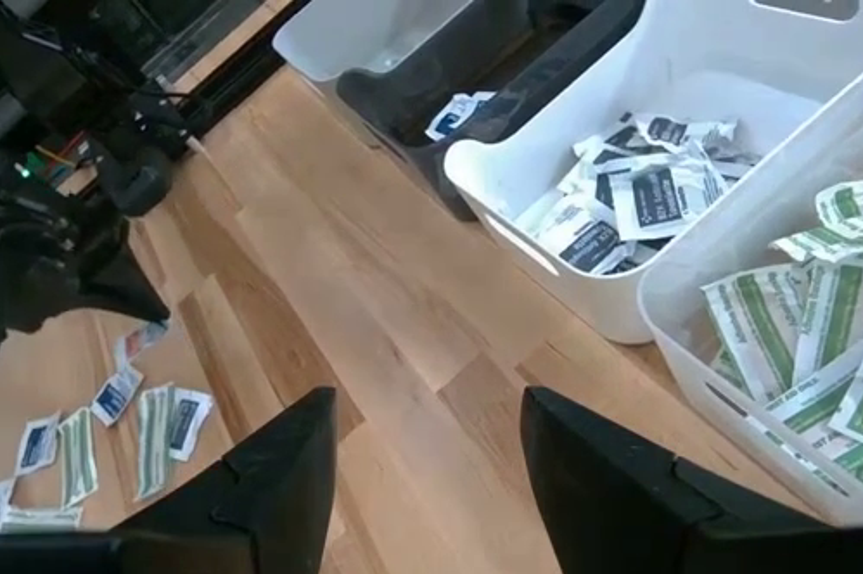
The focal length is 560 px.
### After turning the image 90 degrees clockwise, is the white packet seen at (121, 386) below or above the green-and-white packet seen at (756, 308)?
above

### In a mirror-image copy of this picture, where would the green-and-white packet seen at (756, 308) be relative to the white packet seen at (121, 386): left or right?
left

